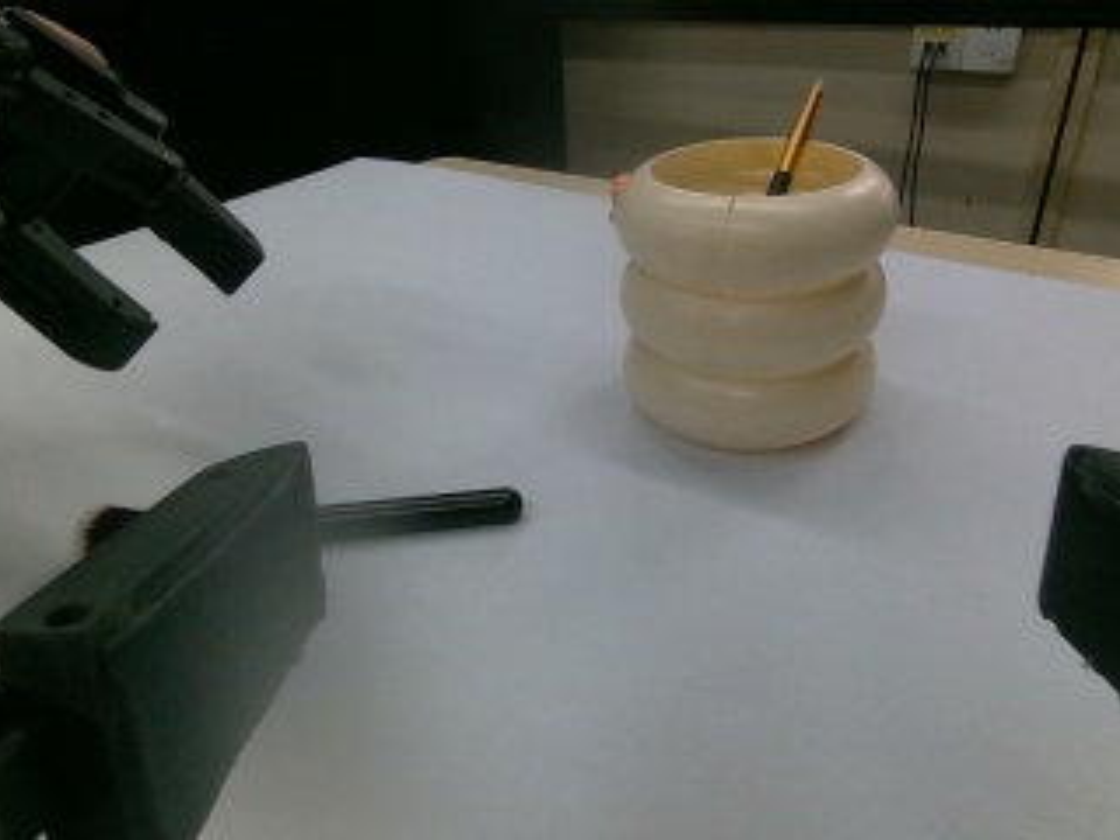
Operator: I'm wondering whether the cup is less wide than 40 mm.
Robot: nope
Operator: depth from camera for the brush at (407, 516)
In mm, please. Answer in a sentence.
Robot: The z-distance from the camera to the brush at (407, 516) is 265 mm.
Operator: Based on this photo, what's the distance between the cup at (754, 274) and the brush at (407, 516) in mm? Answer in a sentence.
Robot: The distance separating the cup at (754, 274) and the brush at (407, 516) is roughly 144 mm.
